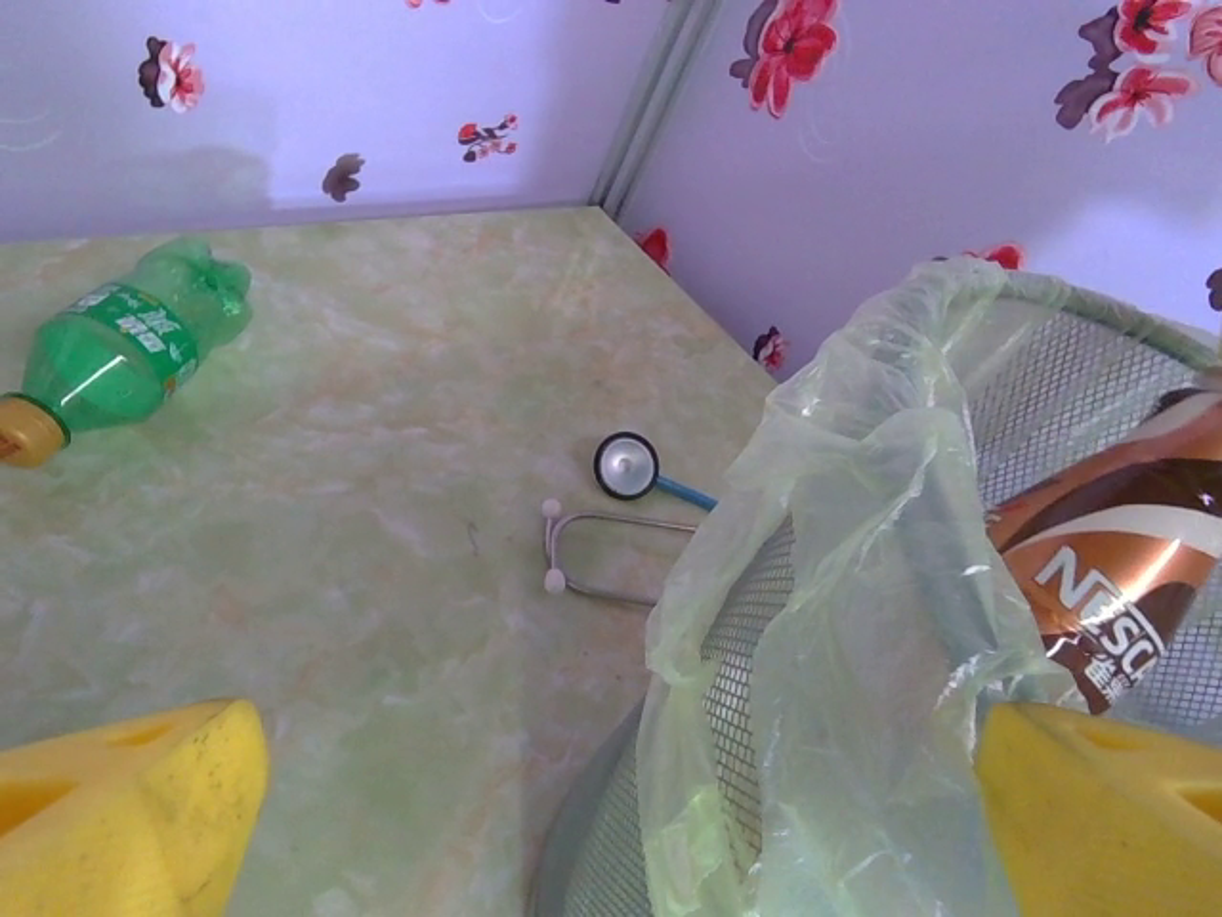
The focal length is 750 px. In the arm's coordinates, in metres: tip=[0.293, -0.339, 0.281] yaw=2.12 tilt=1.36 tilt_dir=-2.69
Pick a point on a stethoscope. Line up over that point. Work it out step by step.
Stethoscope: at (625, 457)
Spot straight below the gripper: below the picture
Gap right in the picture ≈ 0.100 m
Gap up in the picture ≈ 0.322 m
Picture right, in the arm's axes = (cos(yaw), sin(yaw)) = (cos(2.12), sin(2.12)) = (-0.522, 0.853)
Picture up, in the arm's axes = (-sin(yaw), cos(yaw)) = (-0.853, -0.522)
Move = gap right × picture right + gap up × picture up = 0.100 × (-0.522, 0.853) + 0.322 × (-0.853, -0.522) = (-0.327, -0.083) m
Target = tip + move = (0.293, -0.339) + (-0.327, -0.083) = (-0.034, -0.422) m
Distance to move = √((-0.327)² + (-0.083)²) = 0.337 m
Lined up to begin with (within 0.02 m)? 0.337 ≥ 0.02, so no
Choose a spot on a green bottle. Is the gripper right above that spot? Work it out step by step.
Green bottle: at (107, 362)
Spot straight below the gripper: below the picture
Gap right in the picture ≈ -0.180 m
Gap up in the picture ≈ 0.238 m
Picture right, in the arm's axes = (cos(yaw), sin(yaw)) = (cos(2.12), sin(2.12)) = (-0.522, 0.853)
Picture up, in the arm's axes = (-sin(yaw), cos(yaw)) = (-0.853, -0.522)
Move = gap right × picture right + gap up × picture up = -0.180 × (-0.522, 0.853) + 0.238 × (-0.853, -0.522) = (-0.109, -0.278) m
Target = tip + move = (0.293, -0.339) + (-0.109, -0.278) = (0.184, -0.617) m
Distance to move = √((-0.109)² + (-0.278)²) = 0.299 m
Lined up (within 0.02 m)? 0.299 ≥ 0.02, so no
